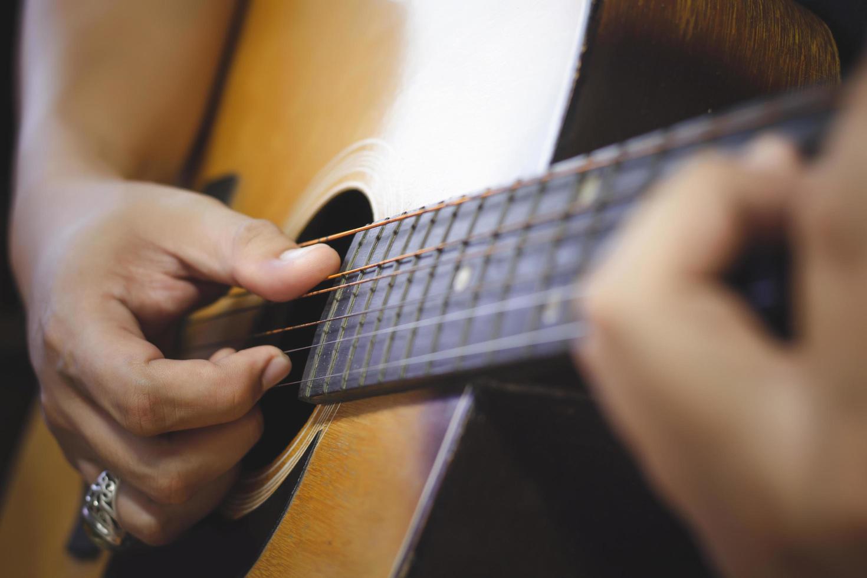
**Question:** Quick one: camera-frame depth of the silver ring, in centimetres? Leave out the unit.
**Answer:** 22.0

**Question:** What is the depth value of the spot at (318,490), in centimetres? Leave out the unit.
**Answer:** 16.8

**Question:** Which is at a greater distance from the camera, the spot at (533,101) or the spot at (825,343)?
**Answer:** spot at (533,101)

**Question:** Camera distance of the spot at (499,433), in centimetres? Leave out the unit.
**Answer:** 14.3

